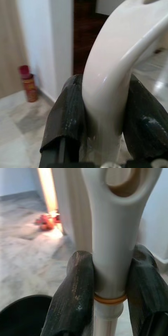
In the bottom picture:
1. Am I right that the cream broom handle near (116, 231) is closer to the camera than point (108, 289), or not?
Yes
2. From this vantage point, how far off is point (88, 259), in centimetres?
8.2 cm
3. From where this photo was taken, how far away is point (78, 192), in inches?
39.7 in
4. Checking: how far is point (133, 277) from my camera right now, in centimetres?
7.4 cm
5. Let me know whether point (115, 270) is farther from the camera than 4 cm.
Yes
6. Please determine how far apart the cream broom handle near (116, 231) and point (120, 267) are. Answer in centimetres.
1.9 cm
